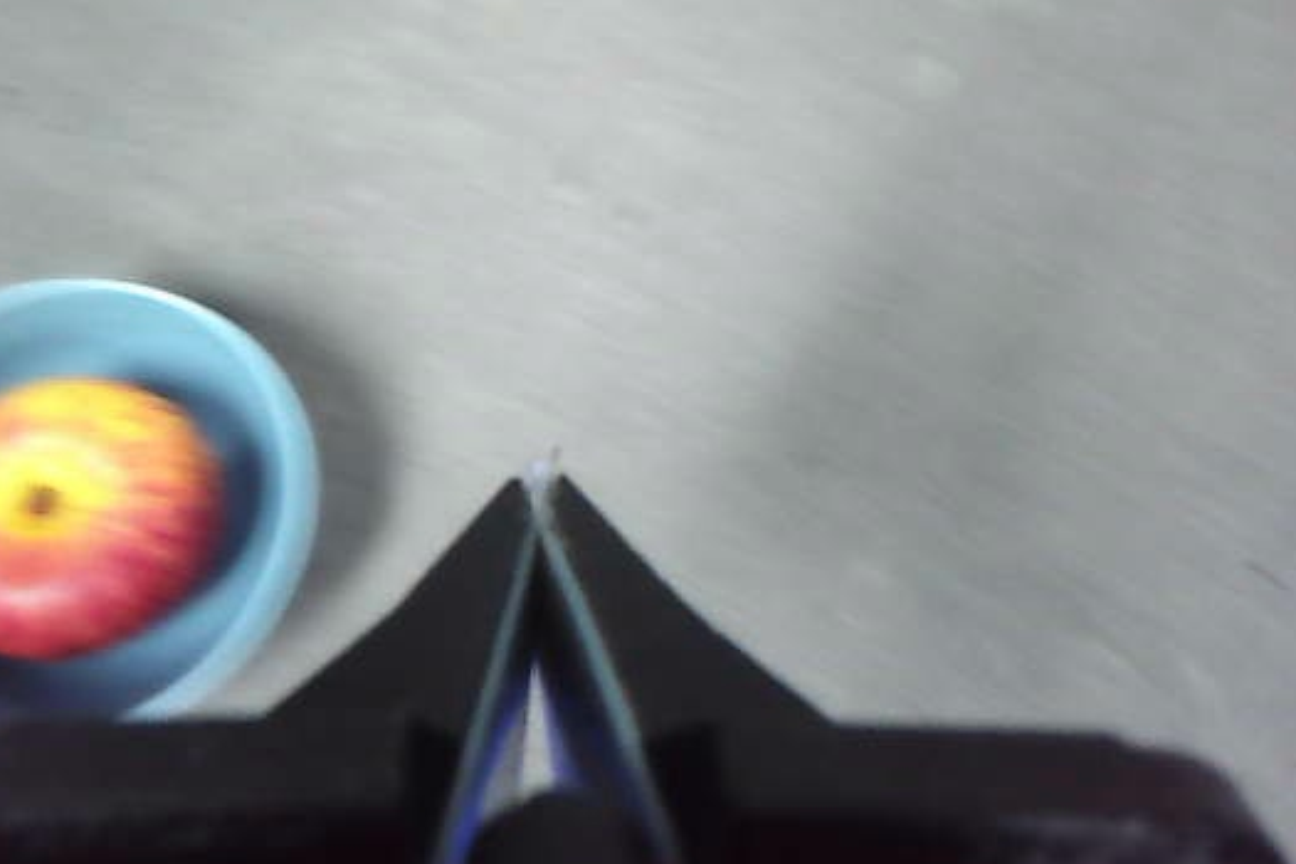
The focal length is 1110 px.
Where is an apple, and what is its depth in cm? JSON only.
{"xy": [65, 504], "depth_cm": 28.2}
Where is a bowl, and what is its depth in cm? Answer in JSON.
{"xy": [11, 336], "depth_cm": 32.0}
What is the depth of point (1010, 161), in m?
0.414
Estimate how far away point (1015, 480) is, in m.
0.379
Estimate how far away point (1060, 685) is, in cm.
36.0
